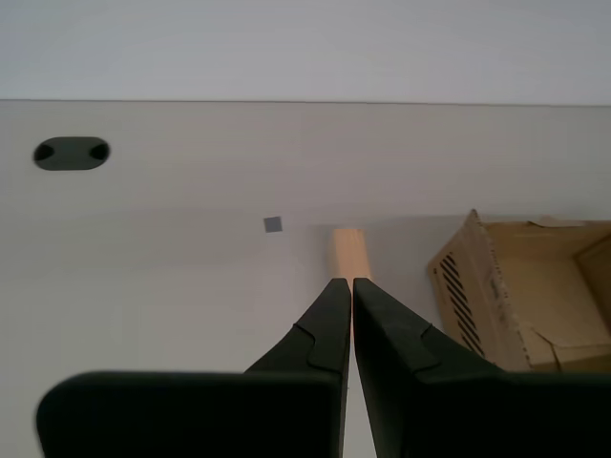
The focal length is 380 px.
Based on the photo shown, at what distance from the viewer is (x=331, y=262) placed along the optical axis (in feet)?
1.52

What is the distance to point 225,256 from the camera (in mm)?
478

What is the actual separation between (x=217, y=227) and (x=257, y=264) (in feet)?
0.25

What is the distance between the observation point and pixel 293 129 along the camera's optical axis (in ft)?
1.96

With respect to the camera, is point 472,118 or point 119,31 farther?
point 472,118

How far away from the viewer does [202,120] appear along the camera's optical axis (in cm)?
58.2

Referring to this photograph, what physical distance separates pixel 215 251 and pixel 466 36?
0.46 m

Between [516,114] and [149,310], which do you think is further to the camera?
[516,114]

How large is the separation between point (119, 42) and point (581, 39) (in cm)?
65.9

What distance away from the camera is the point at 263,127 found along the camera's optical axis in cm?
59.0

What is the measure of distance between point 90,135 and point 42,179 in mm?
92

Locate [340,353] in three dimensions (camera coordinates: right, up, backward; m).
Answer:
(0.005, -0.020, -0.063)

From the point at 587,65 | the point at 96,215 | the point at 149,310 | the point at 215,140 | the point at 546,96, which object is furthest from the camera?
the point at 546,96

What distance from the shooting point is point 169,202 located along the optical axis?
0.51 meters

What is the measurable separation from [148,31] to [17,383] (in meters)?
0.42

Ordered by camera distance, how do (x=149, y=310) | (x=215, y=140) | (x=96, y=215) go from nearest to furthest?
(x=149, y=310) < (x=96, y=215) < (x=215, y=140)

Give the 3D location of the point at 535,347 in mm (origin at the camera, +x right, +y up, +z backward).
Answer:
(277, -142, -464)

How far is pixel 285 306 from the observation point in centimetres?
45.6

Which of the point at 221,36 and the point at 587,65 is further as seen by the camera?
the point at 587,65

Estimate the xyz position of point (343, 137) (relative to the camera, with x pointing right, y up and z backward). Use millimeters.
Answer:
(49, 152, -598)

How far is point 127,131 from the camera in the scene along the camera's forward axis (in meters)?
0.56

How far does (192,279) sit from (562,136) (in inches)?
25.88

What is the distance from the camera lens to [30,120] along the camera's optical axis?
0.54 metres
